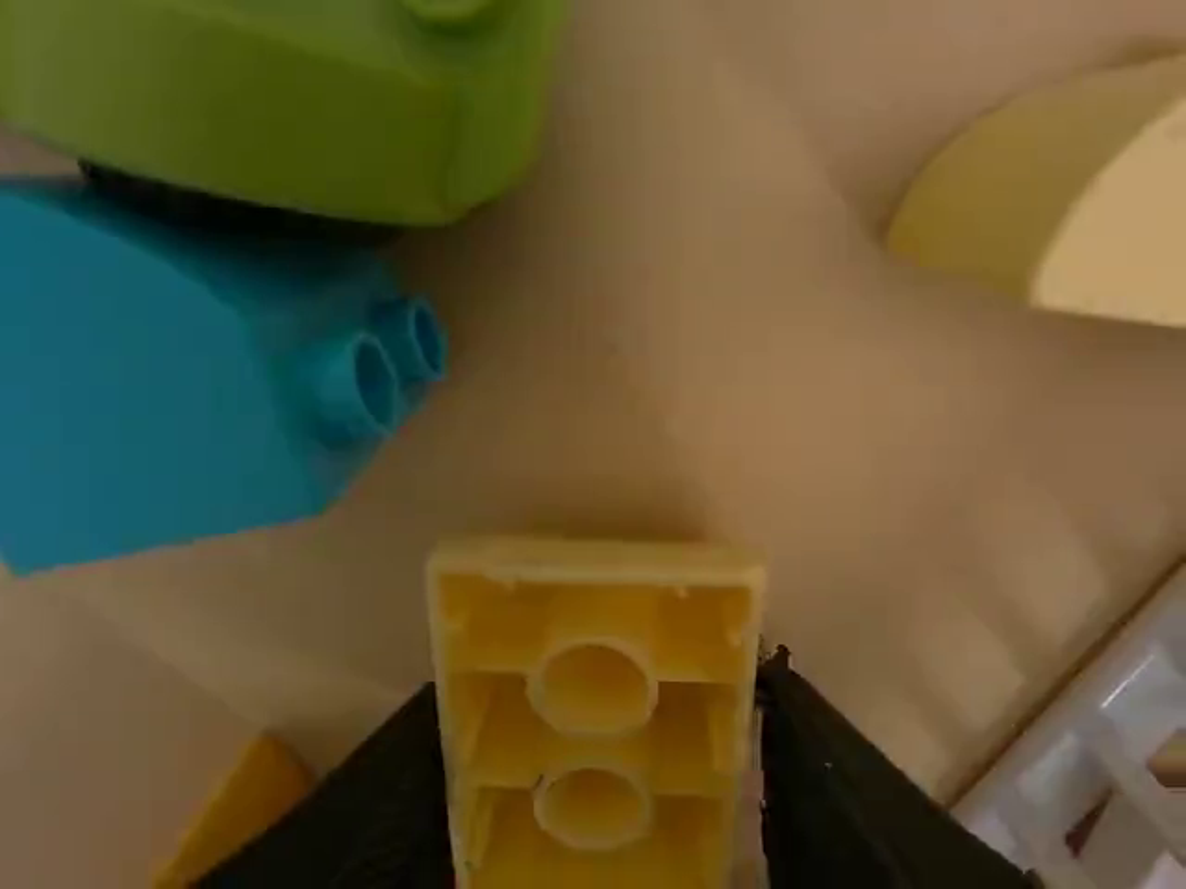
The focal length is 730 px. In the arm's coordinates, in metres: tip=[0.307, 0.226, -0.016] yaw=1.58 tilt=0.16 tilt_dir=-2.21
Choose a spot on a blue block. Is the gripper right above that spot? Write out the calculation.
Blue block: at (167, 380)
Spot straight below the gripper: (612, 714)
Offset right in the image ≈ -0.030 m
Offset up in the image ≈ 0.052 m
Image right, in the arm's axes = (cos(yaw), sin(yaw)) = (cos(1.58), sin(1.58)) = (-0.009, 1.000)
Image up, in the arm's axes = (-sin(yaw), cos(yaw)) = (-1.000, -0.009)
Move = offset right * image right + offset up * image up = -0.030 * (-0.009, 1.000) + 0.052 * (-1.000, -0.009) = (-0.052, -0.030) m
Goal = tip + move = (0.307, 0.226) + (-0.052, -0.030) = (0.255, 0.196) m
Distance to move = sqrt((-0.052)^2 + (-0.030)^2) = 0.060 m
Lined up (within 0.02 m)? 0.060 >= 0.02, so no
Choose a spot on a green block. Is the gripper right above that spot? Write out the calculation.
Green block: at (278, 93)
Spot straight below the gripper: (612, 714)
Offset right in the image ≈ -0.020 m
Offset up in the image ≈ 0.072 m
Image right, in the arm's axes = (cos(yaw), sin(yaw)) = (cos(1.58), sin(1.58)) = (-0.009, 1.000)
Image up, in the arm's axes = (-sin(yaw), cos(yaw)) = (-1.000, -0.009)
Move = offset right * image right + offset up * image up = -0.020 * (-0.009, 1.000) + 0.072 * (-1.000, -0.009) = (-0.072, -0.021) m
Goal = tip + move = (0.307, 0.226) + (-0.072, -0.021) = (0.235, 0.205) m
Distance to move = sqrt((-0.072)^2 + (-0.021)^2) = 0.075 m
Lined up (within 0.02 m)? 0.075 >= 0.02, so no
